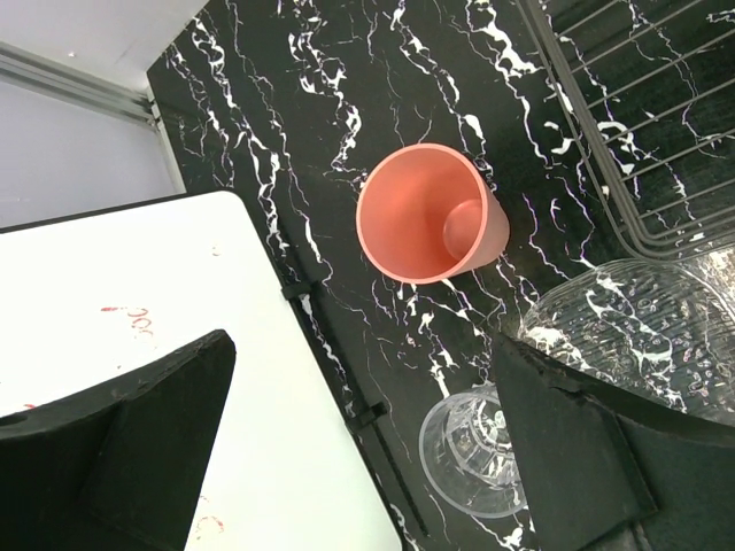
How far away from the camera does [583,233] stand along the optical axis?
1.139 ft

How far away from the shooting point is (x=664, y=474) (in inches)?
2.51

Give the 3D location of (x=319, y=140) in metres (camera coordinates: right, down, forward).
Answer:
(-0.052, -0.146, 0.470)

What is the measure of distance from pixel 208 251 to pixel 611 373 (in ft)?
1.234

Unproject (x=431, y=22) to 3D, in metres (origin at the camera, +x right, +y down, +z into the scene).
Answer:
(0.057, -0.237, 0.409)

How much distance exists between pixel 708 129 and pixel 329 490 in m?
0.408

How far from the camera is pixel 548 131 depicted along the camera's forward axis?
0.360m

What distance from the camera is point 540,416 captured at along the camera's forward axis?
108 millimetres

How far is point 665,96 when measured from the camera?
1.051 feet

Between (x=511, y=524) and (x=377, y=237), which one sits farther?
(x=511, y=524)

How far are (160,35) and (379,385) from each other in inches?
20.58

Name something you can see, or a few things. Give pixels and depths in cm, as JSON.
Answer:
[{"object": "black table", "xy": [334, 80], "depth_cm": 46.0}, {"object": "salmon-pink cup", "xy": [431, 227], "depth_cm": 38.6}]

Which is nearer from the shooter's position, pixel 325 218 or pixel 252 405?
pixel 252 405

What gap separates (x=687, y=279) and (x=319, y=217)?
325 mm

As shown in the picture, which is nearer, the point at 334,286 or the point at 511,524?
the point at 511,524

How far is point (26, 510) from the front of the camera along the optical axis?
0.060 meters

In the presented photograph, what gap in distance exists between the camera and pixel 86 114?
0.575 meters

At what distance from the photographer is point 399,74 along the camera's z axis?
1.394 ft
